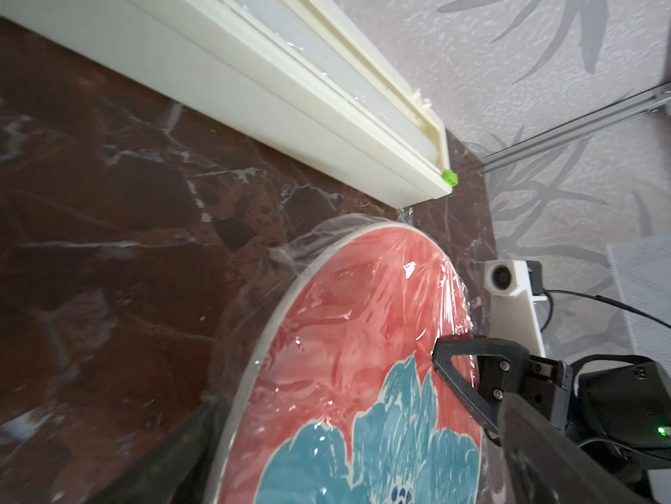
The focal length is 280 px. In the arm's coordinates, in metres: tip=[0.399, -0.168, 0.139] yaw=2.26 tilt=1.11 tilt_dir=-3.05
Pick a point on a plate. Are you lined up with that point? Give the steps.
Plate: pixel (354, 348)
Spot straight below the gripper: (294, 401)
Error right in the picture ≈ 0.034 m
Error up in the picture ≈ 0.021 m
Picture right, in the arm's axes = (cos(yaw), sin(yaw)) = (cos(2.26), sin(2.26)) = (-0.636, 0.772)
Picture up, in the arm's axes = (-sin(yaw), cos(yaw)) = (-0.772, -0.636)
Move = error right · picture right + error up · picture up = 0.034 · (-0.636, 0.772) + 0.021 · (-0.772, -0.636) = (-0.038, 0.013) m
Goal = tip + move = (0.399, -0.168) + (-0.038, 0.013) = (0.361, -0.155) m
Length of the move = √((-0.038)² + 0.013²) = 0.040 m
Lined up (within 0.02 m)? 0.040 ≥ 0.02, so no
